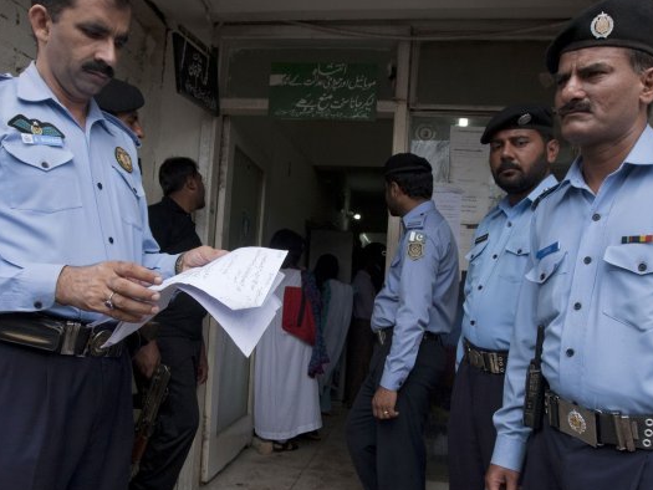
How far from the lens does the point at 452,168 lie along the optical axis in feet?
12.1

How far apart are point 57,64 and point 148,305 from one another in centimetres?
71

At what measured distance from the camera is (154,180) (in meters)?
3.65

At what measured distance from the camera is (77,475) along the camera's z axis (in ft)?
4.84

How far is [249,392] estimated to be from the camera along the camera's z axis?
15.8ft

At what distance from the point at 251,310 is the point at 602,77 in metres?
1.04

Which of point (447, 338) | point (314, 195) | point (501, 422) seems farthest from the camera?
point (314, 195)

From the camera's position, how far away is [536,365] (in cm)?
152

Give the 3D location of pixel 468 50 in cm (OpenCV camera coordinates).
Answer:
(92, -125, 372)

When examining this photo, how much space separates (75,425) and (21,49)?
1864 mm

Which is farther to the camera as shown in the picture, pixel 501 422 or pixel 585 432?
pixel 501 422

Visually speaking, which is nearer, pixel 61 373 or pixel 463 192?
pixel 61 373

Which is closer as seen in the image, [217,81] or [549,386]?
[549,386]

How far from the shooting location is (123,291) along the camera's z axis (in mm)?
1229

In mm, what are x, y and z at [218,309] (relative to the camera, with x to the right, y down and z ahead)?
(-238, 144, 1286)

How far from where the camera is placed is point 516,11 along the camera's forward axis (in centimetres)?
345

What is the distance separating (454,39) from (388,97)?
545 millimetres

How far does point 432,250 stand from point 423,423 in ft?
2.85

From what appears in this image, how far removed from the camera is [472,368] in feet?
7.42

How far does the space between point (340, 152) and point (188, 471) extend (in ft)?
17.9

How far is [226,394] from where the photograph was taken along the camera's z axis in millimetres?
4395

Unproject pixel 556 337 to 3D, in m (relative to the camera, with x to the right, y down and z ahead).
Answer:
(0.58, 0.23, 1.39)

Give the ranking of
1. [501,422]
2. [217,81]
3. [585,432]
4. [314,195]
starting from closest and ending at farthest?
[585,432], [501,422], [217,81], [314,195]
